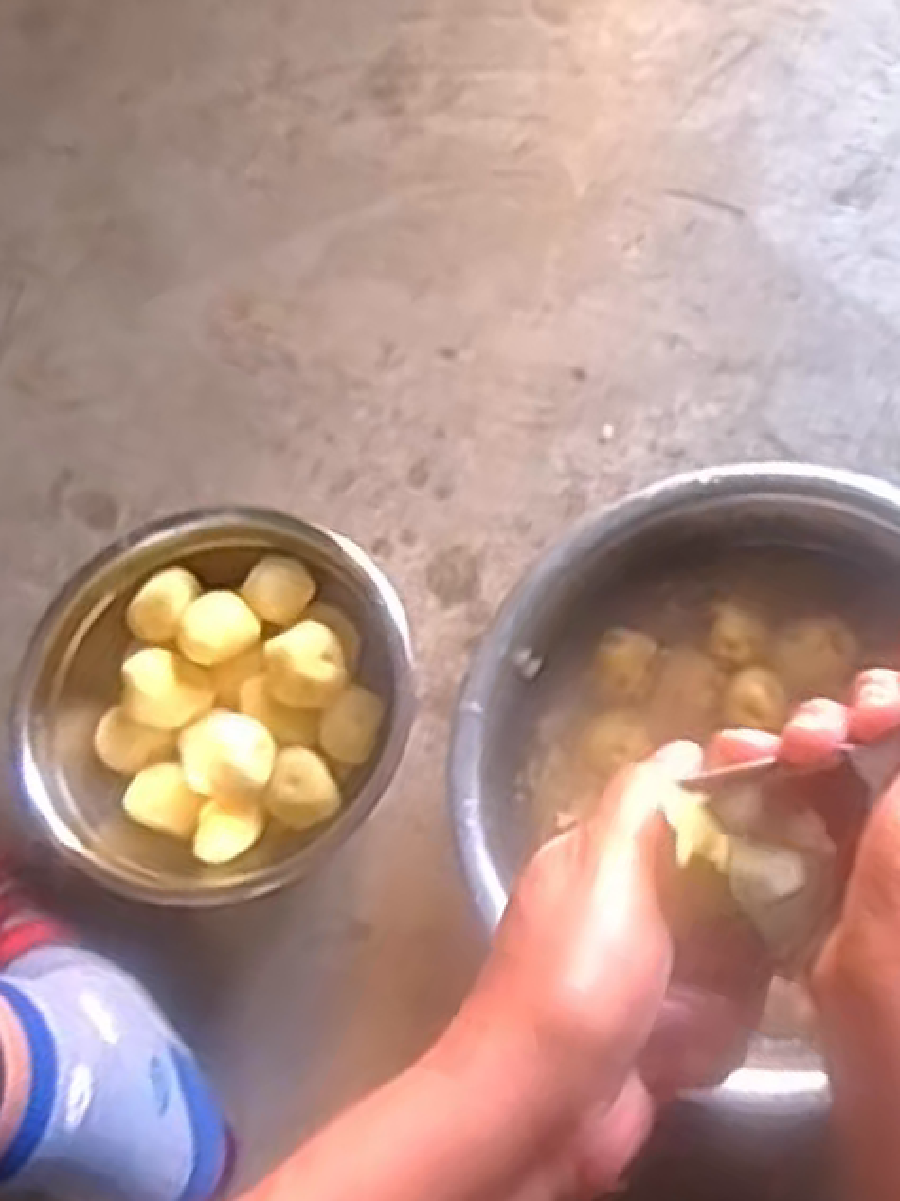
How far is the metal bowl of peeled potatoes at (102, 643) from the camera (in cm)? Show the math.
Edges: (11, 707), (416, 707)
True span: about 20.6 cm
Span in the image = 416 - 11 = 405 px
Focal length: about 1390 px
Distance = focal length * true span / span in the image = 1390 * 20.6 / 405 = 70.7 cm
